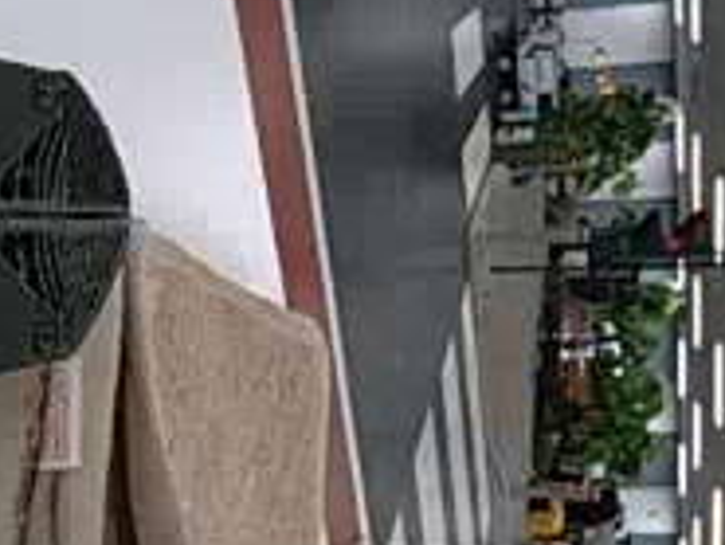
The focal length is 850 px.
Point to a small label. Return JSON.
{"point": [64, 413]}
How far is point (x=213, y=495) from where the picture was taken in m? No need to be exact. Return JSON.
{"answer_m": 0.3}
